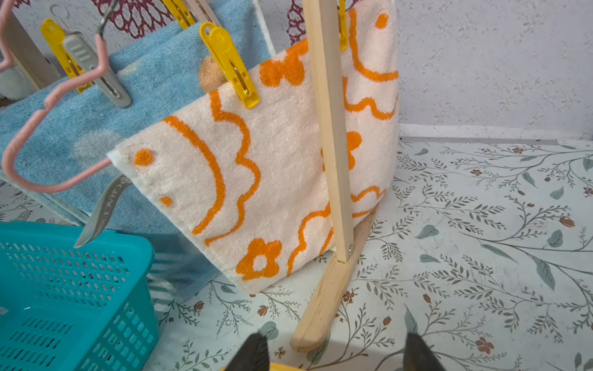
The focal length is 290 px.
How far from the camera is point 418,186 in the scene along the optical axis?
41.9 centimetres

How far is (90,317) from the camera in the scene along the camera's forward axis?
37.4cm

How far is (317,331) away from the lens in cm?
29.0

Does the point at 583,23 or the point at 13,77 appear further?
the point at 13,77

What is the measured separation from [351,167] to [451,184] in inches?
8.04

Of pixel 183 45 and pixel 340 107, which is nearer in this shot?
pixel 340 107

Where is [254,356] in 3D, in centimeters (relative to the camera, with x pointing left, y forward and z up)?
(1.1, 8.5, -4.5)

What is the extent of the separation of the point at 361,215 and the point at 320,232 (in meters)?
0.057

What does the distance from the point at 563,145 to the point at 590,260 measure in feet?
0.737

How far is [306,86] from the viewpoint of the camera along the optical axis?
0.240 m

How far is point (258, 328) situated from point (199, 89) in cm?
23.8

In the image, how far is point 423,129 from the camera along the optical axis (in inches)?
21.11

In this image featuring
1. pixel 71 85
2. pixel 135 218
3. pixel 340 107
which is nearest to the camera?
pixel 71 85

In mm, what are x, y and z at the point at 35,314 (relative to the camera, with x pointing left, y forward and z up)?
(310, 396, -146)

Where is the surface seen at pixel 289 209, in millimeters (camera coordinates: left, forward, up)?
(4, 293, -22)

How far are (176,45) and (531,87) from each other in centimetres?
52.2

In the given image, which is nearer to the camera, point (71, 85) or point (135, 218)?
point (71, 85)

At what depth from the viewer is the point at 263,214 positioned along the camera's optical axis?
0.275 metres

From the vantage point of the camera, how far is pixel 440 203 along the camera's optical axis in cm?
38.8

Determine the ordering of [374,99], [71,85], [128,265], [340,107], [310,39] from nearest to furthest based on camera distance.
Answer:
[71,85], [310,39], [340,107], [374,99], [128,265]

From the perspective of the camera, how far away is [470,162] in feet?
1.432

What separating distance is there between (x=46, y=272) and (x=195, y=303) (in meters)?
0.166

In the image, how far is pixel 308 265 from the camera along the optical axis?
0.361m
